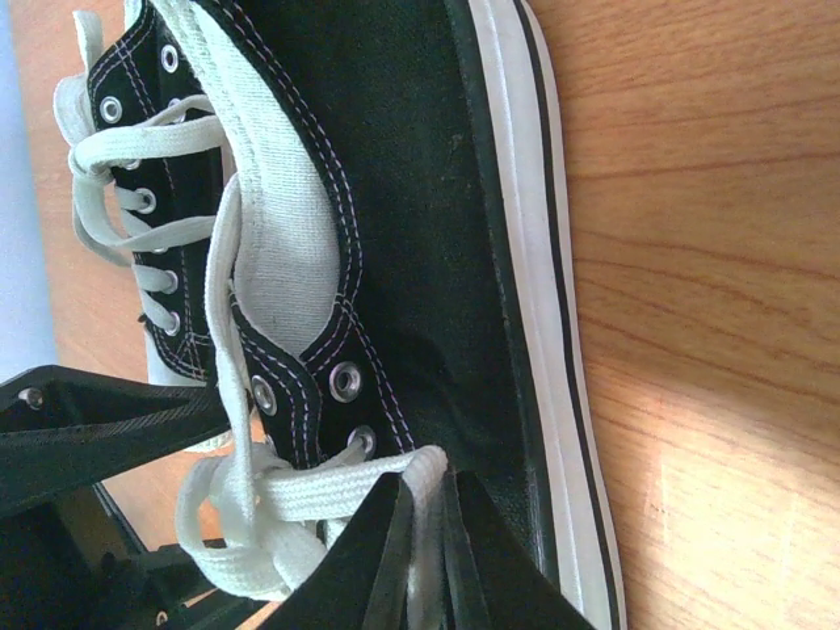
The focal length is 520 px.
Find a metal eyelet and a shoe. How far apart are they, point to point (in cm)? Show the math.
Metal eyelet: at (345, 377), depth ≈ 12.4 cm
Shoe: at (389, 301), depth ≈ 12.1 cm
Gap in the image plane ≈ 2.1 cm
Depth gap = 12.4 - 12.1 = 0.3 cm
Straight-line distance = √(gap in the image plane² + depth gap²) = √(2.1² + 0.3²) = 2.1 cm
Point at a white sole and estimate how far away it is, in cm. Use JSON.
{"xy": [587, 551], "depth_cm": 11.1}
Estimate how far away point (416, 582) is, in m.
0.08
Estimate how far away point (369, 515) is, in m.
0.07
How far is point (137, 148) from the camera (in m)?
0.16
